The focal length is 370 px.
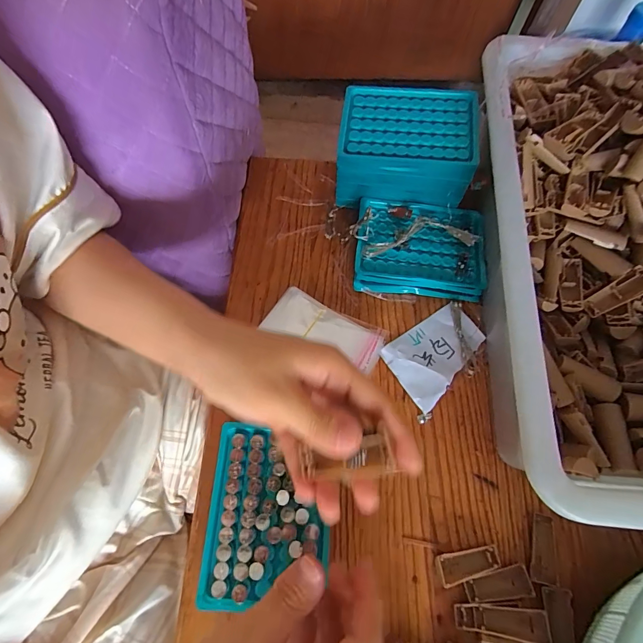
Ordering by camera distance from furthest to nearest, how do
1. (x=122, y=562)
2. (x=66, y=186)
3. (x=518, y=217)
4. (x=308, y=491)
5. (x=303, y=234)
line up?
(x=303, y=234) → (x=122, y=562) → (x=518, y=217) → (x=66, y=186) → (x=308, y=491)

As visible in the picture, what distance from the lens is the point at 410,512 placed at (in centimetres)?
31.0

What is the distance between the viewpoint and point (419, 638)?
276 millimetres

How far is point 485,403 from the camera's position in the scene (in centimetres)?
34.1

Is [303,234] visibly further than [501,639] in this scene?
Yes

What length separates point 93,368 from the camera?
1.032 feet

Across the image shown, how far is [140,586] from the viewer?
31.8 cm

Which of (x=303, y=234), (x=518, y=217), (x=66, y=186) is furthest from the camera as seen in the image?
(x=303, y=234)

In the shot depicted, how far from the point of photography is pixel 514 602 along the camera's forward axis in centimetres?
27.8

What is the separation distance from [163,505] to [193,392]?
11.0cm

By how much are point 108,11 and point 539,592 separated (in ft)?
1.566

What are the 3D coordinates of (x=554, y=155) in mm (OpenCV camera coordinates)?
(186, -133, 296)

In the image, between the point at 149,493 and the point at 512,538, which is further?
the point at 149,493

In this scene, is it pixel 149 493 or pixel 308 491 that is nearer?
pixel 308 491

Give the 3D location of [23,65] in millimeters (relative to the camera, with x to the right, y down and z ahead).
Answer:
(-187, -161, 233)

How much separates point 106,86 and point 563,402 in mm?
377

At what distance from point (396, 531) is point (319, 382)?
0.193 metres

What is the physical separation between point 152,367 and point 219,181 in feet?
0.598

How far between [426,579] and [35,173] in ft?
1.318

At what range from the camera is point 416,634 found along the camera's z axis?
0.277 meters

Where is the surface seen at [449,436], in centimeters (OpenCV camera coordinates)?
(11.5, 10.4, 33.4)

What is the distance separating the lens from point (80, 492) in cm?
28.9

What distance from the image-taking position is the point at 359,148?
35.3cm
